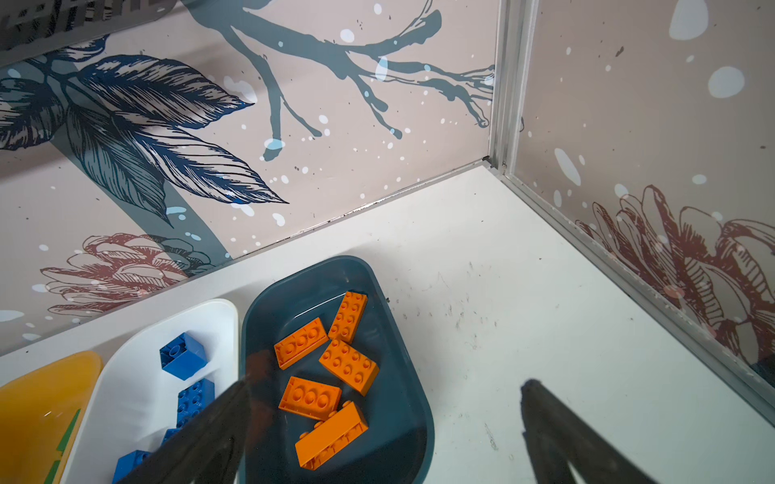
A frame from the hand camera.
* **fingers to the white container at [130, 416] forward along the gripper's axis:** 5 in
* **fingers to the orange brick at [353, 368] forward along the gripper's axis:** 6 in
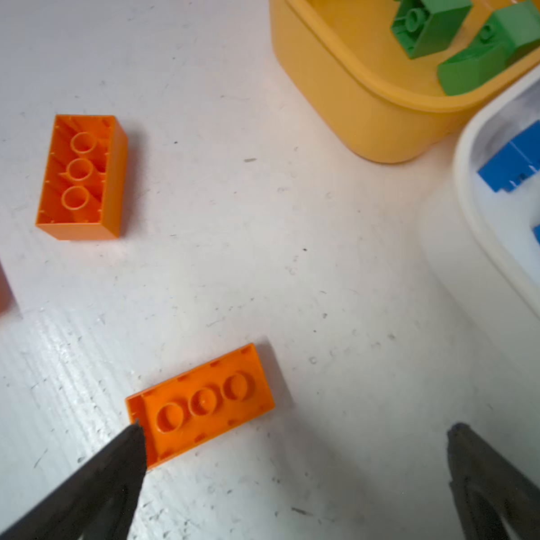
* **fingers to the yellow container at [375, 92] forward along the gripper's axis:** 4 in
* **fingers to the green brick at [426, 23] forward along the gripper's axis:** 8 in
